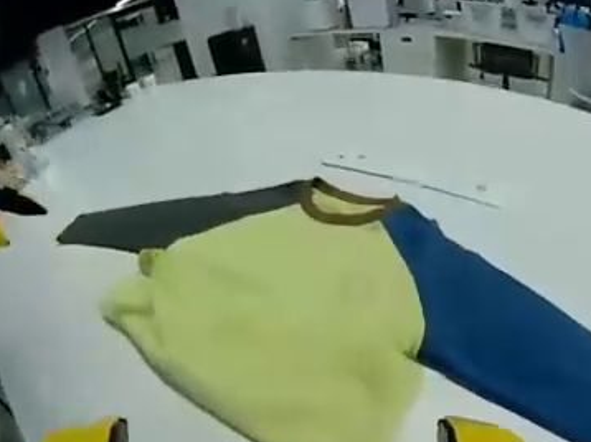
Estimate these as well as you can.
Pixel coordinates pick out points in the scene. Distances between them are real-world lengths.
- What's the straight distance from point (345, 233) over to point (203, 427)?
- Around 26 cm.
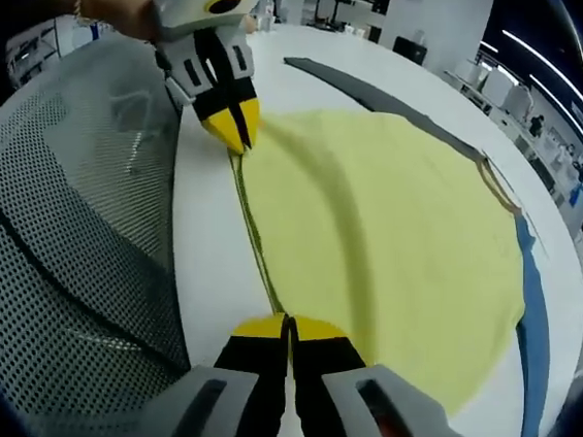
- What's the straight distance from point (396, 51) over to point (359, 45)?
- Around 187 cm.
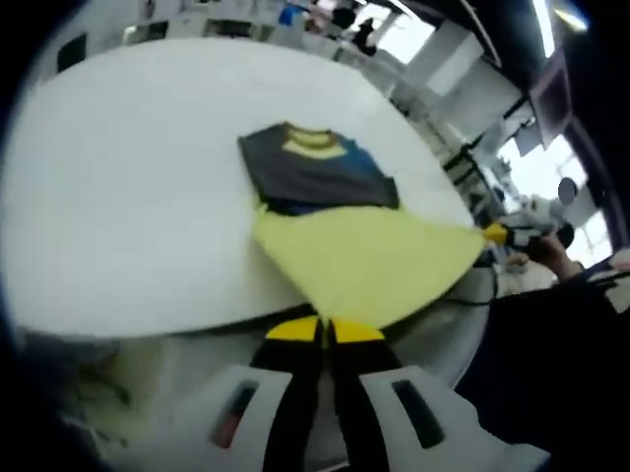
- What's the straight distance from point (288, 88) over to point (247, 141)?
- Around 33 cm.
